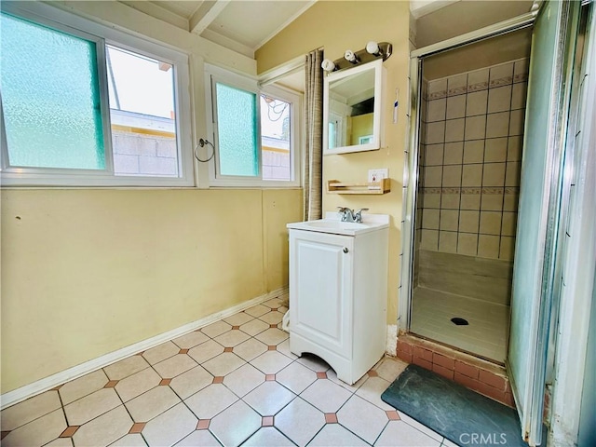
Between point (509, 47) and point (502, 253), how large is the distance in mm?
1688

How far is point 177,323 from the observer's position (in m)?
2.03

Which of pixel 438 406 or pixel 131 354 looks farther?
pixel 131 354

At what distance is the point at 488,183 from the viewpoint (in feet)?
7.98

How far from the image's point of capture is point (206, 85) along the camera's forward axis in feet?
6.88

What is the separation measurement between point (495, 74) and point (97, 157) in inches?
126

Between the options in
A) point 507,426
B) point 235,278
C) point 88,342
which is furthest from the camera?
point 235,278

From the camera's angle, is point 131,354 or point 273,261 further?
point 273,261

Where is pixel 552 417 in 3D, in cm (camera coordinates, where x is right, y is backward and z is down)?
(103, -106, 78)

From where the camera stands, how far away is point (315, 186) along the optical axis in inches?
80.4

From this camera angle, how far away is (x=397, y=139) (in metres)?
1.64

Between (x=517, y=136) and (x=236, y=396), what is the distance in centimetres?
290

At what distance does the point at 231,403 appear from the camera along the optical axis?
1.38m

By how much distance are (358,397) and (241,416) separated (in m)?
0.62

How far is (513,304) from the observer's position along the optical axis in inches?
59.0

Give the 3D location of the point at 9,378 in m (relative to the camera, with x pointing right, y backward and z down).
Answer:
(-1.52, -1.38, 0.82)

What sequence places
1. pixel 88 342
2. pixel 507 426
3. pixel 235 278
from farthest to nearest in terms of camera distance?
pixel 235 278 > pixel 88 342 > pixel 507 426

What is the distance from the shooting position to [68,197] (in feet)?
4.98

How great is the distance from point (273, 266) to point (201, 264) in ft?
2.60

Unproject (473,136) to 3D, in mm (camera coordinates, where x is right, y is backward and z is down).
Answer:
(1653, -2471, -820)

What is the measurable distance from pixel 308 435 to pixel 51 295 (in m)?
1.58

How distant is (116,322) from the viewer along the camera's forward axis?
174cm

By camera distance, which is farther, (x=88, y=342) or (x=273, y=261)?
(x=273, y=261)
